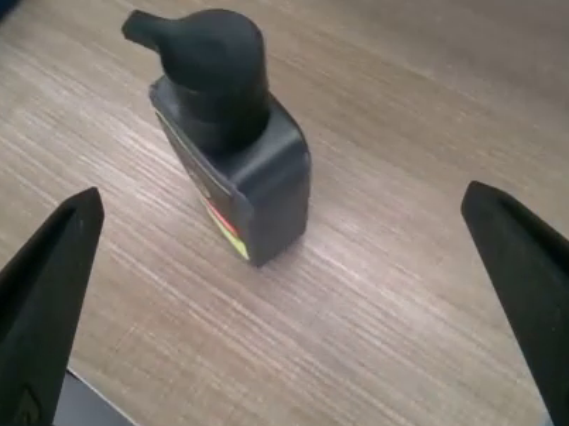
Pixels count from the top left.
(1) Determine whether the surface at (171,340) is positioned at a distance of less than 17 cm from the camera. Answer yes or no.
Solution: no
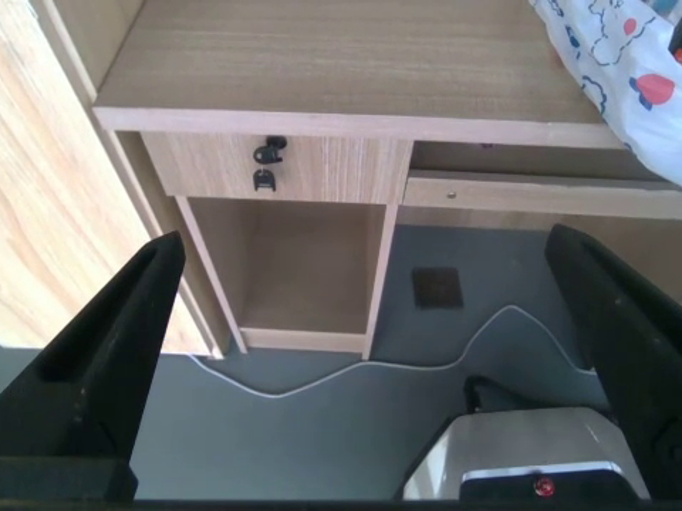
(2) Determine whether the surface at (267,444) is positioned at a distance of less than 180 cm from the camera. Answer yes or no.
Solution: yes
